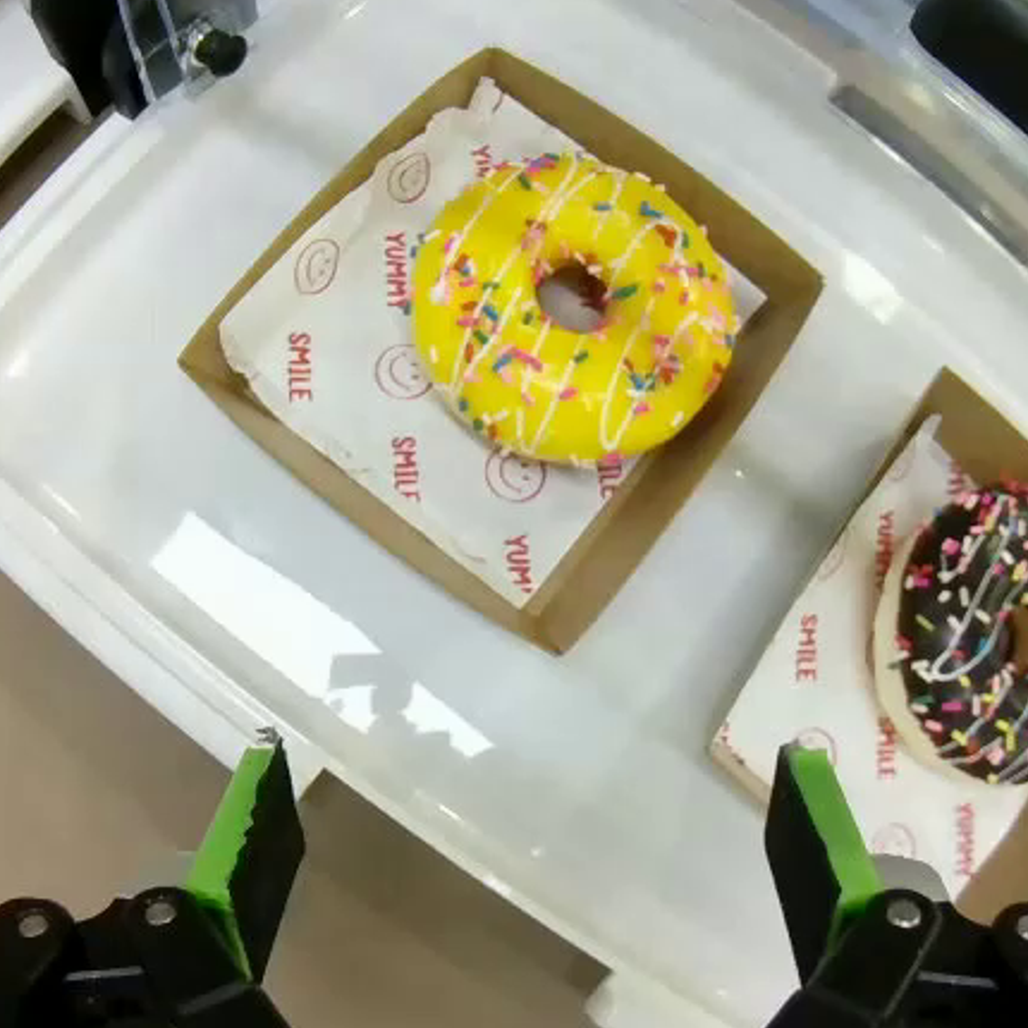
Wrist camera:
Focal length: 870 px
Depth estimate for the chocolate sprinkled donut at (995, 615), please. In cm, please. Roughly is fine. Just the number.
22
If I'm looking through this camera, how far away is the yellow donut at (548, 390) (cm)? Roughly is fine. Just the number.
23
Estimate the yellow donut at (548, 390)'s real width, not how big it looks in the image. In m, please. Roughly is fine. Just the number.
0.09
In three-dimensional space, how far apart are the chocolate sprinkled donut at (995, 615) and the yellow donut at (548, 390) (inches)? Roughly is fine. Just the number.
6
